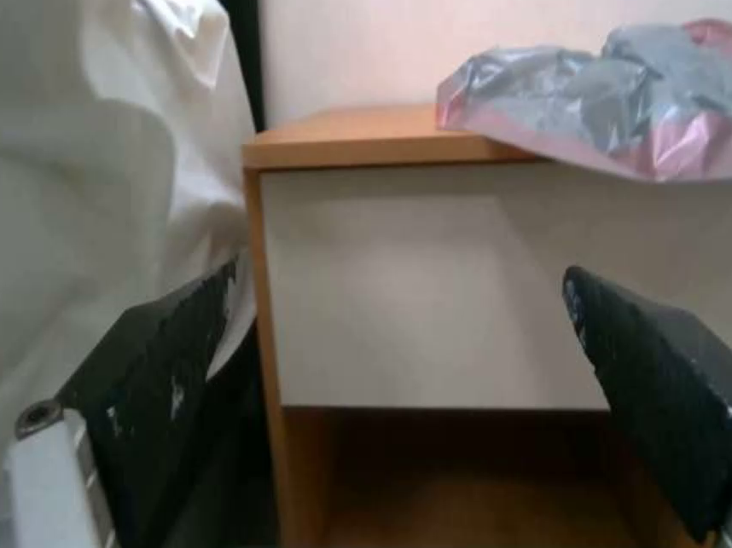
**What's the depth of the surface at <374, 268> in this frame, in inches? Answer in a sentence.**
Seen from the camera, the surface at <374, 268> lies at a depth of 11.6 inches.

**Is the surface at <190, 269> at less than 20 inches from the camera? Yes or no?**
yes

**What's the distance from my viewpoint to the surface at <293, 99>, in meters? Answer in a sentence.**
From where the picture was taken, the surface at <293, 99> is about 0.612 meters away.

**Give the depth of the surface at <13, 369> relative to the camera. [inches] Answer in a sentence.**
The estimated depth of the surface at <13, 369> from the camera is 7.0 inches.

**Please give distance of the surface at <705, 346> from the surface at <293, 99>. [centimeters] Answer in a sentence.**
The vector from the surface at <705, 346> to the surface at <293, 99> has a length of 59.2 centimeters.

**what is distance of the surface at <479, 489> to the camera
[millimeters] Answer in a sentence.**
Seen from the camera, the surface at <479, 489> lies at a depth of 561 millimeters.

